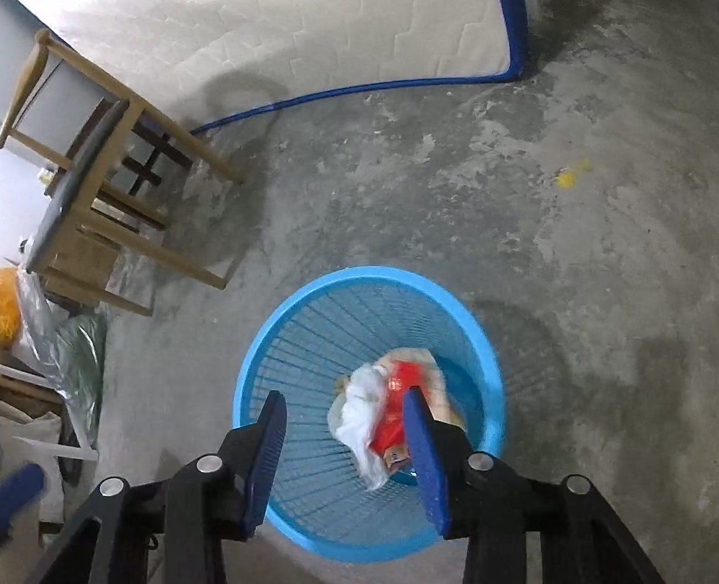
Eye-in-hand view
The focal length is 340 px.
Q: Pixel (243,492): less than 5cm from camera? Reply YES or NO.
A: NO.
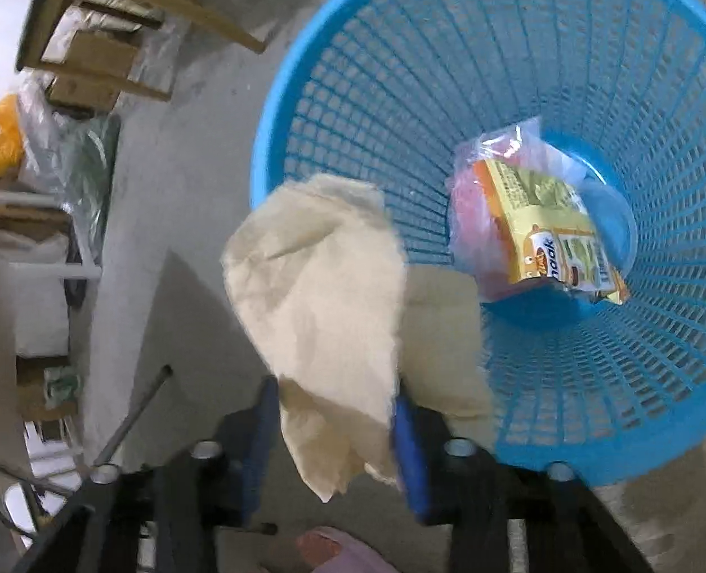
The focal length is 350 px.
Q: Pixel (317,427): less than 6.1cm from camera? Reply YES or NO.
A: NO.
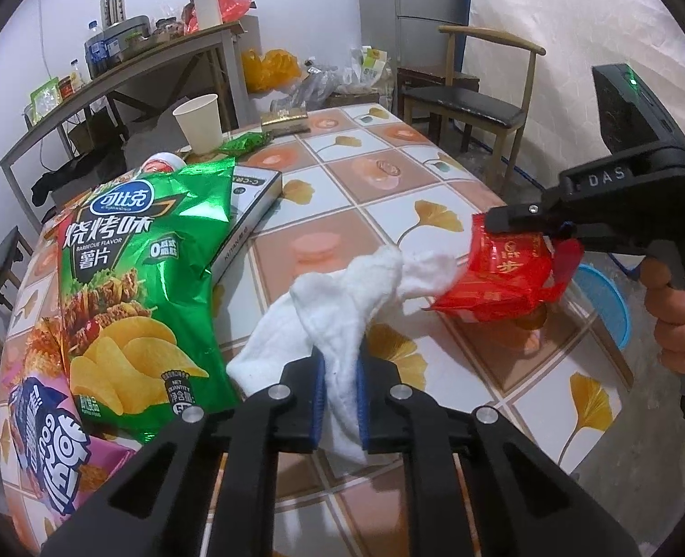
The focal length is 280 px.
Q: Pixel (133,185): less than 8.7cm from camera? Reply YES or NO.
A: NO.
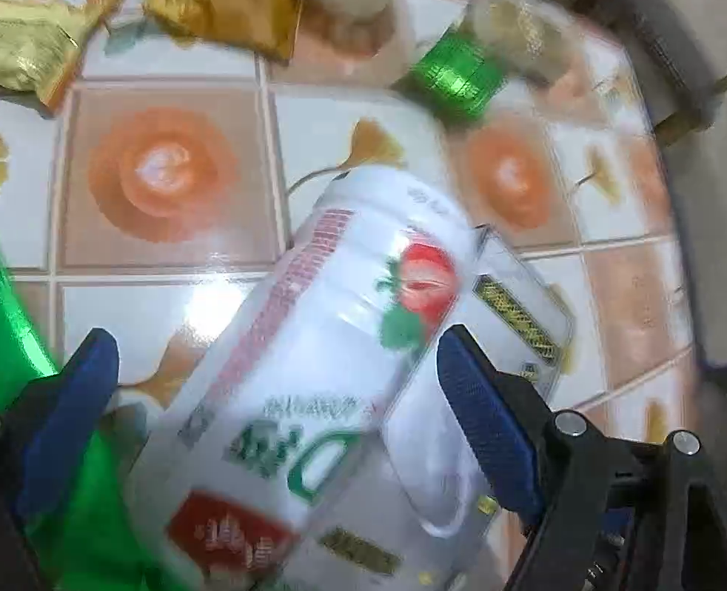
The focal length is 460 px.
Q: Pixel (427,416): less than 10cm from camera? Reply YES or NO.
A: NO.
